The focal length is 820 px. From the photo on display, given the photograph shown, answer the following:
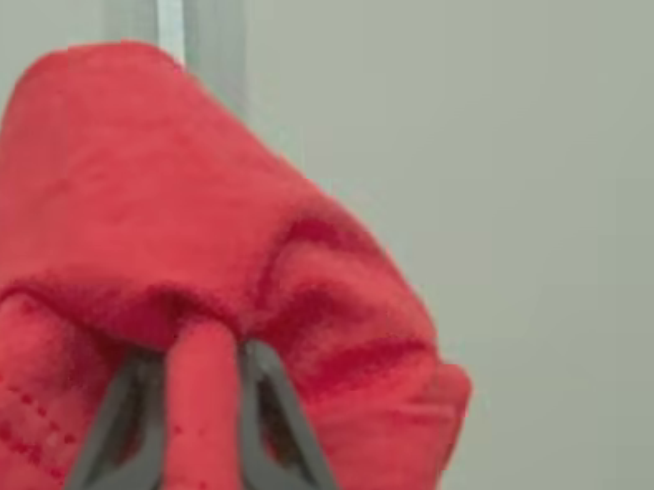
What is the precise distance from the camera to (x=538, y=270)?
60.3 cm

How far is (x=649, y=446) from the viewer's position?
660mm

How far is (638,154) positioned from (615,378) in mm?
163

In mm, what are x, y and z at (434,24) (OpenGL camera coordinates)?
(66, 140, -555)

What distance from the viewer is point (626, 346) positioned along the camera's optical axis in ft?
2.102

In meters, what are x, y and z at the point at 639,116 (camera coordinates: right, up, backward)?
(0.216, 0.088, -0.627)

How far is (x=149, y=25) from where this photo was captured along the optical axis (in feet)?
1.586

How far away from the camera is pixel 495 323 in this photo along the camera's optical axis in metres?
0.593

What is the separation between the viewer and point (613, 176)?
24.51 inches

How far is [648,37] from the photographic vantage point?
24.60 inches

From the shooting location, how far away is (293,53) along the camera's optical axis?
517 mm

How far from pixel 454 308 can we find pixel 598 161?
14.7 cm

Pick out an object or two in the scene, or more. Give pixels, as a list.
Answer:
- plain red knit garment [176, 234]
